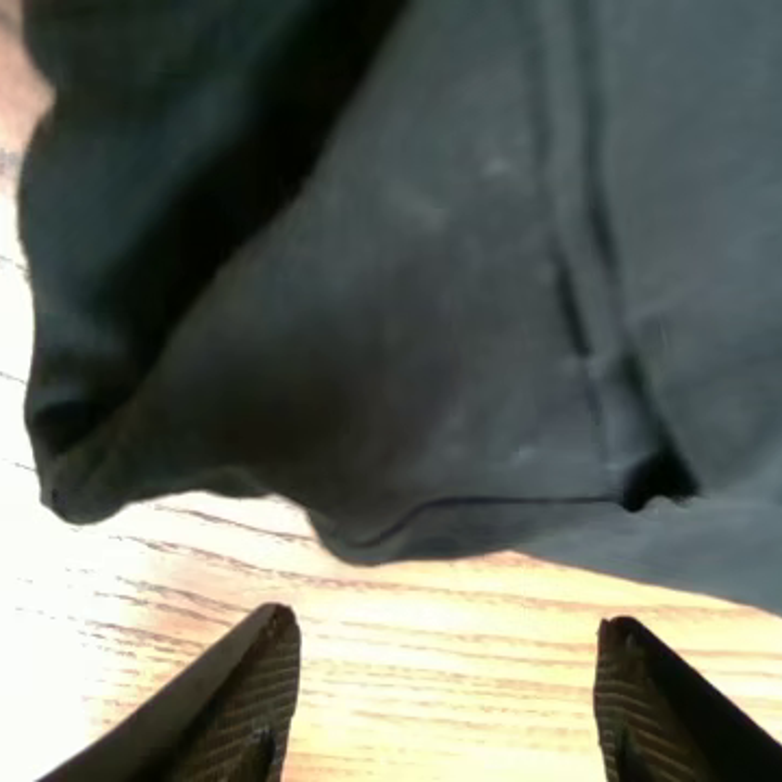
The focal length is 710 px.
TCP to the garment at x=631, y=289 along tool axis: 0.032m
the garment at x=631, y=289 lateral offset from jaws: 0.028m right
